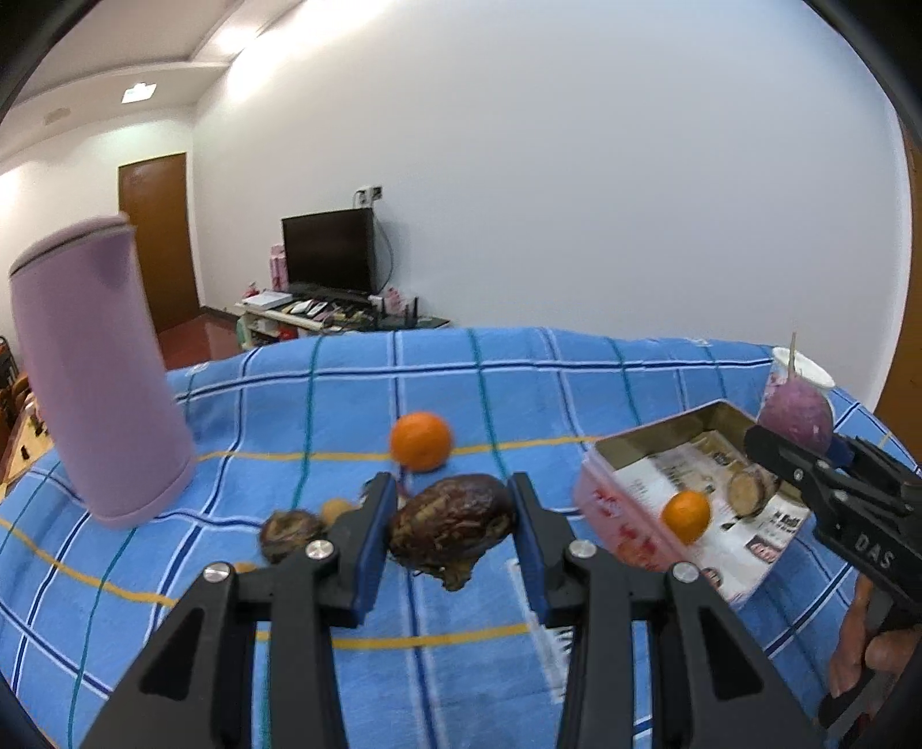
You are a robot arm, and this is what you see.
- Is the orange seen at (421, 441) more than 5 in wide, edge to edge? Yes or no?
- no
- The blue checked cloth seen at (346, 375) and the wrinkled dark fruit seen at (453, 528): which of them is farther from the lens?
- the blue checked cloth
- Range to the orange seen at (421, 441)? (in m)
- ~0.252 m
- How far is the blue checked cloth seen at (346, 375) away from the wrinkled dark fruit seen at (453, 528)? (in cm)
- ~24.9 cm
